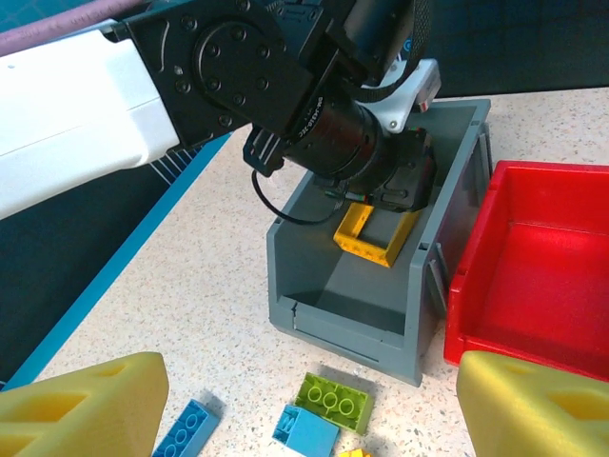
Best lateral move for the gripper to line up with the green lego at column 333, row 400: right.
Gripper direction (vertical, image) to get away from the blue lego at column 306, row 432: up.
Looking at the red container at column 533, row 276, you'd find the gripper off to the left in this shot.
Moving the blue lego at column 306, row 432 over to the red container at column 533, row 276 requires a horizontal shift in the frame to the right.
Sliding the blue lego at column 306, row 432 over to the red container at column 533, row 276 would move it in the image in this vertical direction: up.
